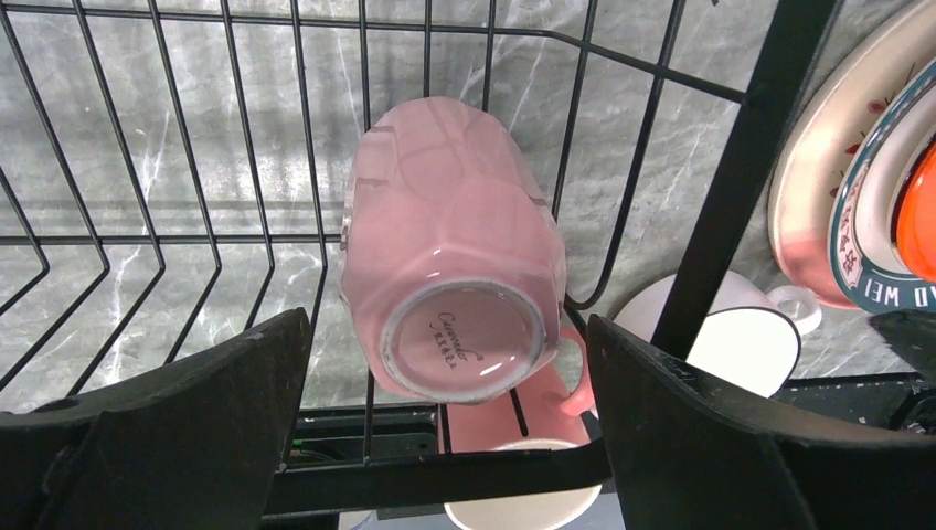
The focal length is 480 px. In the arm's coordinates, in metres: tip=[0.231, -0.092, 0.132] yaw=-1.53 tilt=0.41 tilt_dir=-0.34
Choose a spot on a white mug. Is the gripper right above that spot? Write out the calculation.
White mug: pixel (745, 348)
Where the gripper would land: (447, 323)
Error right in the picture ≈ 0.187 m
Error up in the picture ≈ -0.091 m
Picture right, in the arm's axes = (cos(yaw), sin(yaw)) = (cos(-1.53), sin(-1.53)) = (0.041, -0.999)
Picture up, in the arm's axes = (-sin(yaw), cos(yaw)) = (0.999, 0.041)
Move = error right × picture right + error up × picture up = 0.187 × (0.041, -0.999) + (-0.091) × (0.999, 0.041) = (-0.083, -0.191) m
Target = tip + move = (0.231, -0.092) + (-0.083, -0.191) = (0.148, -0.283) m
Distance to move = √((-0.083)² + (-0.191)²) = 0.208 m
Lined up (within 0.02 m)? 0.208 ≥ 0.02, so no
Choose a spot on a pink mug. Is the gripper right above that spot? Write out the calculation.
Pink mug: pixel (453, 276)
Where the gripper would land: (447, 323)
Error right in the picture ≈ 0.000 m
Error up in the picture ≈ 0.025 m
Picture right, in the arm's axes = (cos(yaw), sin(yaw)) = (cos(-1.53), sin(-1.53)) = (0.041, -0.999)
Picture up, in the arm's axes = (-sin(yaw), cos(yaw)) = (0.999, 0.041)
Move = error right × picture right + error up × picture up = 0.000 × (0.041, -0.999) + 0.025 × (0.999, 0.041) = (0.025, 0.001) m
Target = tip + move = (0.231, -0.092) + (0.025, 0.001) = (0.256, -0.091) m
Distance to move = √(0.025² + 0.001²) = 0.025 m
Lined up (within 0.02 m)? 0.025 ≥ 0.02, so no
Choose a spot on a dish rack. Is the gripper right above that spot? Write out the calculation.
Dish rack: pixel (431, 477)
Where the gripper would land: (447, 323)
Error right in the picture ≈ -0.009 m
Error up in the picture ≈ -0.042 m
Picture right, in the arm's axes = (cos(yaw), sin(yaw)) = (cos(-1.53), sin(-1.53)) = (0.041, -0.999)
Picture up, in the arm's axes = (-sin(yaw), cos(yaw)) = (0.999, 0.041)
Move = error right × picture right + error up × picture up = -0.009 × (0.041, -0.999) + (-0.042) × (0.999, 0.041) = (-0.042, 0.007) m
Target = tip + move = (0.231, -0.092) + (-0.042, 0.007) = (0.189, -0.085) m
Distance to move = √((-0.042)² + 0.007²) = 0.043 m
Lined up (within 0.02 m)? 0.043 ≥ 0.02, so no
